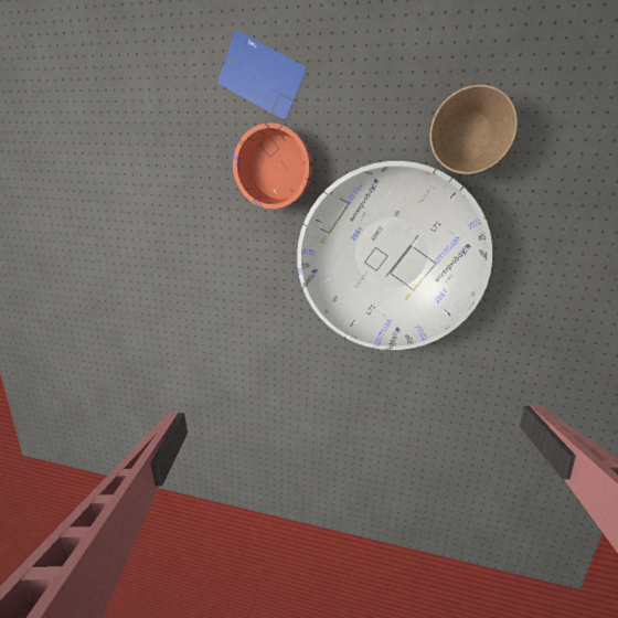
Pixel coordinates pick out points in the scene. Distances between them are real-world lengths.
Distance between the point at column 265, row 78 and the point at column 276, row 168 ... 9 centimetres
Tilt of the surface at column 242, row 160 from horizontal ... 83 deg
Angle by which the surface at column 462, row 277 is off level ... 39 deg
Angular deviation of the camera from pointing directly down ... 24 deg
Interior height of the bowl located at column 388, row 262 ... 5 centimetres
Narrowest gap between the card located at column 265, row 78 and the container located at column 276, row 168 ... 1 centimetre
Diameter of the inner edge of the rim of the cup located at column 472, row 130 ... 7 centimetres
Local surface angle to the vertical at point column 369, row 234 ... 89 deg
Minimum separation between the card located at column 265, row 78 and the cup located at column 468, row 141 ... 15 centimetres
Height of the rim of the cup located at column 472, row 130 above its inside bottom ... 5 centimetres
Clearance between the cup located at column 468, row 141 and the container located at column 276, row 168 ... 12 centimetres
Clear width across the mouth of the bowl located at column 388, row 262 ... 18 centimetres
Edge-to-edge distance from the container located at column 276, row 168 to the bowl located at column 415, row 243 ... 2 centimetres
